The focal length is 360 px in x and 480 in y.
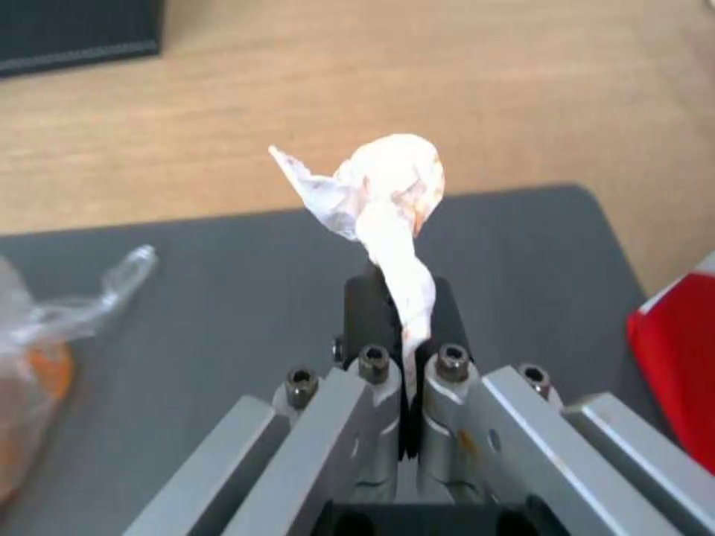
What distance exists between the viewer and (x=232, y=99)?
286mm

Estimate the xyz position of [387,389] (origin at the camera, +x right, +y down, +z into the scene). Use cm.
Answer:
(0.7, 2.3, 9.0)

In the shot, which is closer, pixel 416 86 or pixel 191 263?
pixel 191 263

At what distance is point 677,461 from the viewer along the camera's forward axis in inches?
2.52

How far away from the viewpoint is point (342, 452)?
0.070m

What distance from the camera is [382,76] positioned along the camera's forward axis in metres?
0.305

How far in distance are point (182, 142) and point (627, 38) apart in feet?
1.254

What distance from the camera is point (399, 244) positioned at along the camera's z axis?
0.118m

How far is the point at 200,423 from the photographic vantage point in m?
0.168

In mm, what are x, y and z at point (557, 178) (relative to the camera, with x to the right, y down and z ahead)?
(130, -44, 237)

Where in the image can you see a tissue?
(387, 185)

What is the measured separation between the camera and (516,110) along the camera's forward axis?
10.61 inches

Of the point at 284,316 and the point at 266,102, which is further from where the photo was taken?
the point at 266,102

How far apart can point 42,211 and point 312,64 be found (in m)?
0.208

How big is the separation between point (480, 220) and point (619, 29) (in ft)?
0.818

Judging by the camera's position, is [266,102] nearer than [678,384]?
No

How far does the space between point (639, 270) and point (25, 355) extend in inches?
12.30

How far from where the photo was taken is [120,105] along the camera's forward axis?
27.9cm
